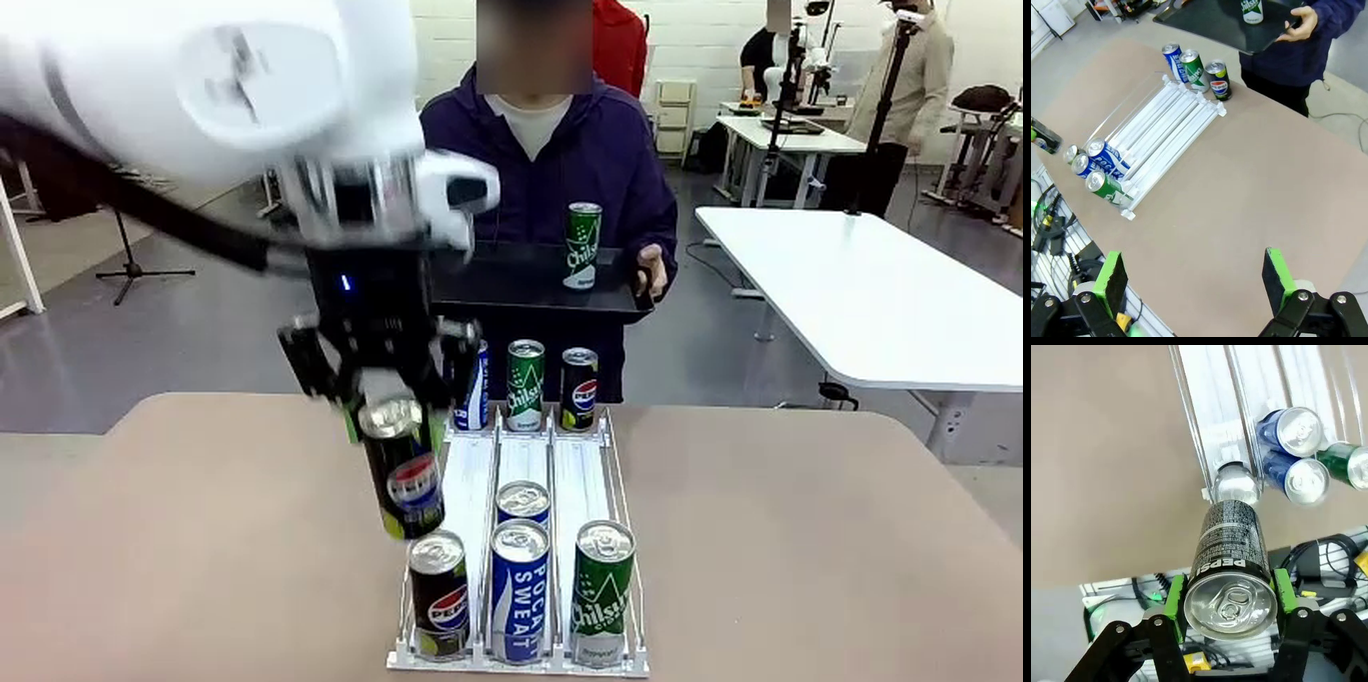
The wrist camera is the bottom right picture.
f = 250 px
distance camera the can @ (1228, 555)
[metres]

I'd estimate 0.133 metres.

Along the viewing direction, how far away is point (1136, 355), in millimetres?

That's 336 millimetres.

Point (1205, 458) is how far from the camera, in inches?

Its depth is about 15.2 inches.

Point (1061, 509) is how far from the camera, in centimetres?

Depth: 42.6 centimetres.

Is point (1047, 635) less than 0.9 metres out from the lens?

nope

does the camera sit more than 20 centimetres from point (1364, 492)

yep

